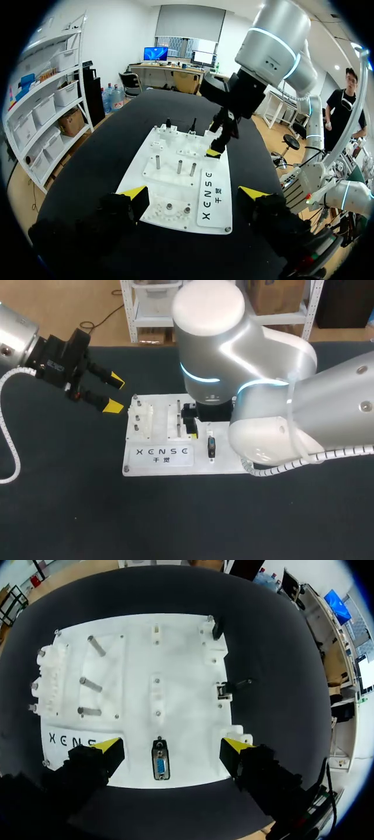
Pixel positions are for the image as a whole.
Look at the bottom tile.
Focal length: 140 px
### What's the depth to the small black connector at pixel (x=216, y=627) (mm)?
That's 145 millimeters.

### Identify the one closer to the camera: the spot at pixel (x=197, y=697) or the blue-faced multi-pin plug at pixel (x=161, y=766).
The blue-faced multi-pin plug at pixel (x=161, y=766).

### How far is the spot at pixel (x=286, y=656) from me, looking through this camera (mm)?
Its depth is about 223 millimeters.

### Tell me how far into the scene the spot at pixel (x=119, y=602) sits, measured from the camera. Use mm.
Its depth is about 178 millimeters.

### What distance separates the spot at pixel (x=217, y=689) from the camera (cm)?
Estimated at 15.7 centimeters.

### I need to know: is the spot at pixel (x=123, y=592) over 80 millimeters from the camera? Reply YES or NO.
YES

